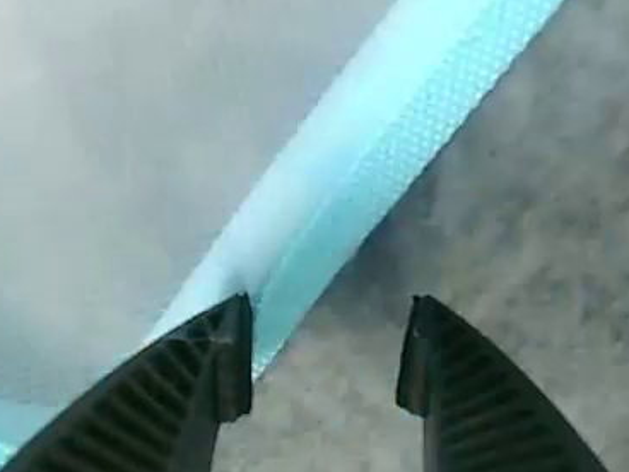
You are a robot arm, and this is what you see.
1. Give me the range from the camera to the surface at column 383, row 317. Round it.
The depth of the surface at column 383, row 317 is 13 centimeters.
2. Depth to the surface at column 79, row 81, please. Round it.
The estimated depth of the surface at column 79, row 81 from the camera is 11 centimeters.
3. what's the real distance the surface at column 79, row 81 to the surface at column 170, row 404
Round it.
The distance separating the surface at column 79, row 81 and the surface at column 170, row 404 is roughly 5 centimeters.
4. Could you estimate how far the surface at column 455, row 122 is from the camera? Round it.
Seen from the camera, the surface at column 455, row 122 lies at a depth of 11 centimeters.
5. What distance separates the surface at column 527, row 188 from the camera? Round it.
Relative to the camera, the surface at column 527, row 188 sits at a depth of 12 centimeters.
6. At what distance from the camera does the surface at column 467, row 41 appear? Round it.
Seen from the camera, the surface at column 467, row 41 lies at a depth of 11 centimeters.
